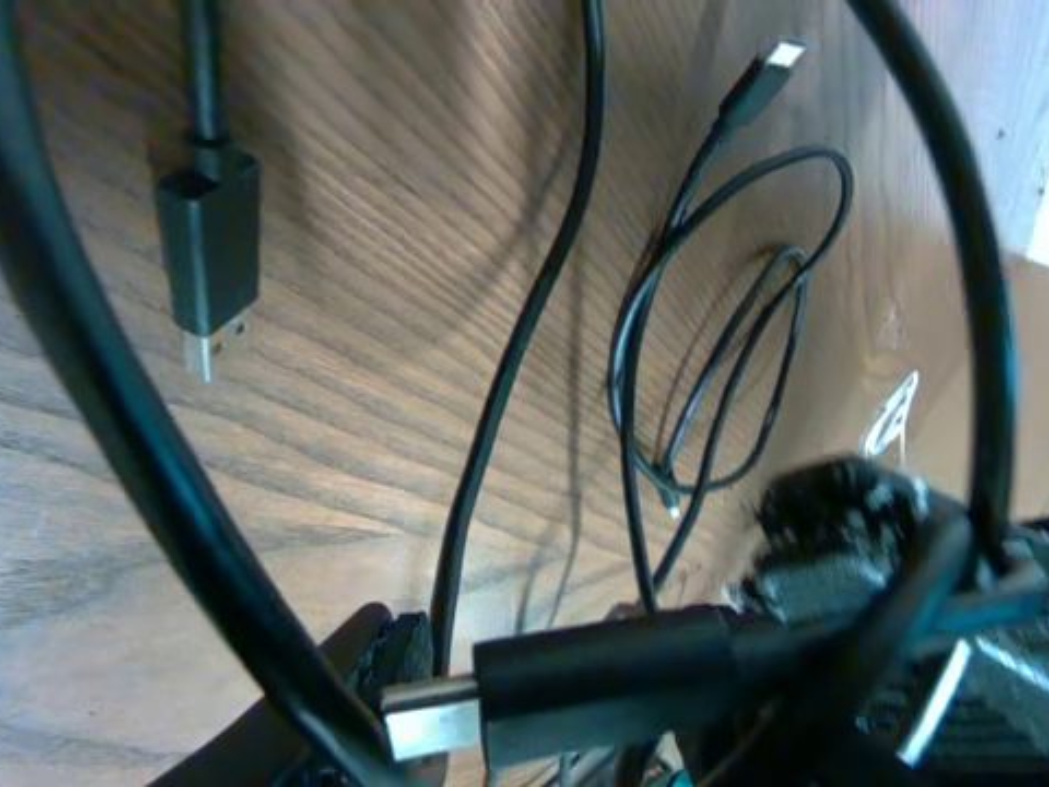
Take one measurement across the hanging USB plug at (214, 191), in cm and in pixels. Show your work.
Real span ≈ 1.6 cm
Edge pixels: (156, 191), (261, 191)
Span in pixels = 261 − 156 = 105 px
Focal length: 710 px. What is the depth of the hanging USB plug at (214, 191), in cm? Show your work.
Distance from the camera = focal length × real span ÷ span in pixels = 710 × 1.6 ÷ 105 = 10.8 cm
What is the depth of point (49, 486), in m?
0.122
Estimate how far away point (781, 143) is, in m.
0.264
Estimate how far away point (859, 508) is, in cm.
9.1
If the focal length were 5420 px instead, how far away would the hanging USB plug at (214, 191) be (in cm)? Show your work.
Distance from the camera = focal length × real span ÷ span in pixels = 5420 × 1.6 ÷ 105 = 82.6 cm
